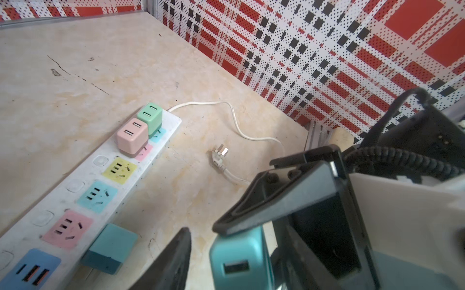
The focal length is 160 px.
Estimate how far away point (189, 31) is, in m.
0.630
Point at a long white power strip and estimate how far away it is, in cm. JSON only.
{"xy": [83, 170], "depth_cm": 23.3}
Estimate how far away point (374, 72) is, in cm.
46.1
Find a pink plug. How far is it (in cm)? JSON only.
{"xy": [132, 136], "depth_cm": 23.9}
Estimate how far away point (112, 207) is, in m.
0.224
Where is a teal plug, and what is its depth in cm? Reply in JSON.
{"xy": [239, 261], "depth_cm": 7.5}
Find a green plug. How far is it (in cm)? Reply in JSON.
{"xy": [150, 118], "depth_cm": 26.6}
